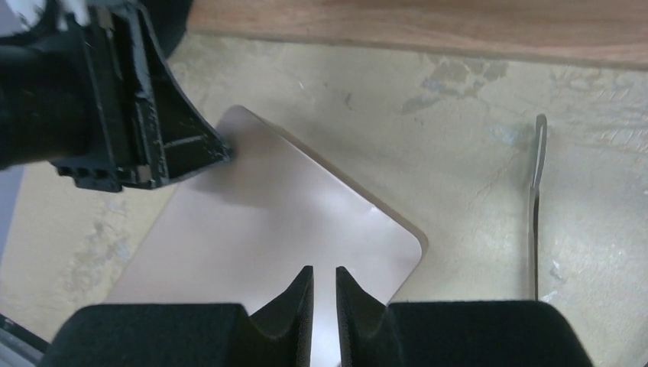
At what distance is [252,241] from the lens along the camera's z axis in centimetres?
26.4

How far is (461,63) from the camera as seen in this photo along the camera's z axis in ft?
0.941

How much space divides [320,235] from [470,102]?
171 millimetres

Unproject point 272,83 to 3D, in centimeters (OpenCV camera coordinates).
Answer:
(-6.1, -11.0, 35.1)

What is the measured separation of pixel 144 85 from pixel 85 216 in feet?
1.135

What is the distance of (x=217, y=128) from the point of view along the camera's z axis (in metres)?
0.284

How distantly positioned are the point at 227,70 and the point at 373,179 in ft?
0.690

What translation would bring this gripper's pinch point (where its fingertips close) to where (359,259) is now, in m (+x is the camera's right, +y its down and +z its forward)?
(0.023, 0.015, 0.088)

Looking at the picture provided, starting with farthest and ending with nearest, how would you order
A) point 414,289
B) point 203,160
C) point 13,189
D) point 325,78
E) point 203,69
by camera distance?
point 13,189, point 203,69, point 325,78, point 414,289, point 203,160

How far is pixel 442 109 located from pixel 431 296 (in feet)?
0.526

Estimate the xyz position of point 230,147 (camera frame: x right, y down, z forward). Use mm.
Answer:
(-83, -33, 278)

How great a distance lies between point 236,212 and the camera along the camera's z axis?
27.1 cm

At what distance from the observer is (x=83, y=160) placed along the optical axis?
0.608 feet

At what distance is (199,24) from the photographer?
0.375 m

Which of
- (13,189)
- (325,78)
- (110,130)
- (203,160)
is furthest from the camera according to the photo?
(13,189)

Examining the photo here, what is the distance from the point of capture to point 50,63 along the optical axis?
15.9 cm

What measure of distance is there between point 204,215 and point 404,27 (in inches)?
9.47

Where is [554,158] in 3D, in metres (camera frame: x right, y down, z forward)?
(0.176, -0.023, 0.257)

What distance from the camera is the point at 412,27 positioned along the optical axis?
29.2cm

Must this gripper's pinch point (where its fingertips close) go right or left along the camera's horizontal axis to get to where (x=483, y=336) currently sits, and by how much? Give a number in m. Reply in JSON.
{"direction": "right", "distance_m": 0.017}

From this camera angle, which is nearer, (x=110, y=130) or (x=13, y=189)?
(x=110, y=130)

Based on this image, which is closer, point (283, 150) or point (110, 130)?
point (110, 130)

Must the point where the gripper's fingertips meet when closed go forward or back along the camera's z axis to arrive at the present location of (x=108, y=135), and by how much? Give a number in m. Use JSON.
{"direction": "forward", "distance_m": 0.023}

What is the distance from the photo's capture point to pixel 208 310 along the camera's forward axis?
0.034m

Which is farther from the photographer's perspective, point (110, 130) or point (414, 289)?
point (414, 289)

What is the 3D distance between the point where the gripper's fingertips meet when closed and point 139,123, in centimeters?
13.1

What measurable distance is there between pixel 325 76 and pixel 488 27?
0.489 feet
